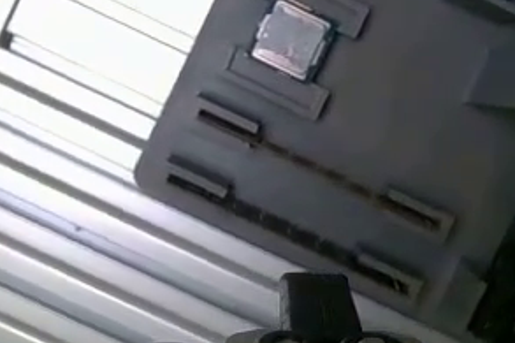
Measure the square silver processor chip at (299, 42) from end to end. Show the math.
Real size ≈ 3.6 cm
Endpoints: (260, 23), (323, 55)
Size in pixels = √((323 − 260)² + (55 − 23)²) = 71 px
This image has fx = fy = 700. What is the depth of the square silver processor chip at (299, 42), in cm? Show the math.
Distance = focal length × real size ÷ size in pixels = 700 × 3.6 ÷ 71 = 35.5 cm
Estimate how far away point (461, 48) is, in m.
0.37
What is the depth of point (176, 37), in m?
0.37
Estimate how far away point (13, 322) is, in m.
0.38
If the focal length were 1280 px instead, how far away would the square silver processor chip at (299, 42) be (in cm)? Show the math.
Distance = focal length × real size ÷ size in pixels = 1280 × 3.6 ÷ 71 = 64.9 cm
